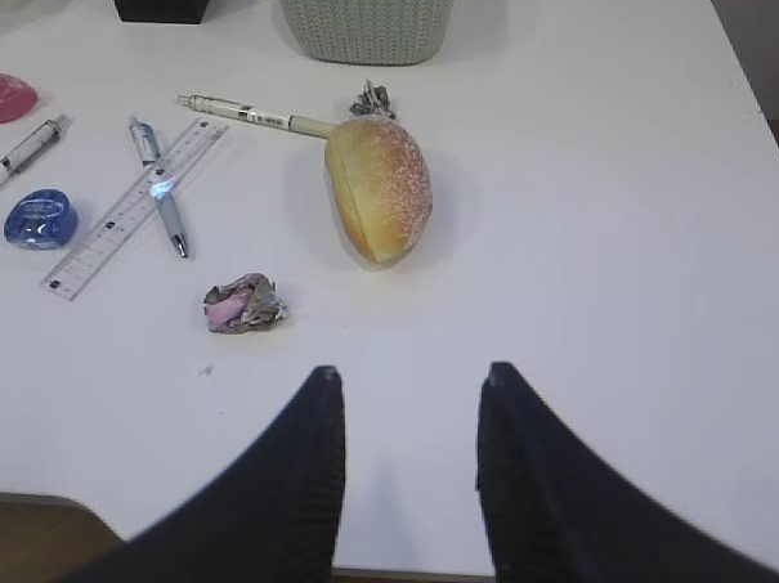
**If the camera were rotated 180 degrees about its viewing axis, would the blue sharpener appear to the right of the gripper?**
Yes.

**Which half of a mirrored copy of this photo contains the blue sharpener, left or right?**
Right.

